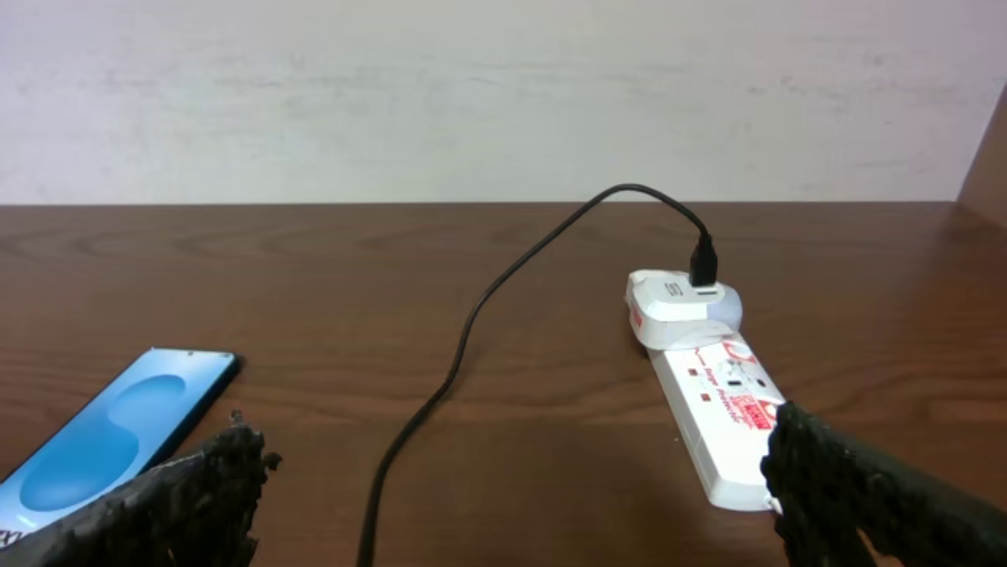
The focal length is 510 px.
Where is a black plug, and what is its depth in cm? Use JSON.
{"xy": [704, 257], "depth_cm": 33.1}
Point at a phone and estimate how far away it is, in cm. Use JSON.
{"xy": [123, 433], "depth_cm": 30.1}
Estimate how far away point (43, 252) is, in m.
0.52
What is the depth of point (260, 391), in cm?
34.4
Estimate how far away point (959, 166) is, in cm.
58.3
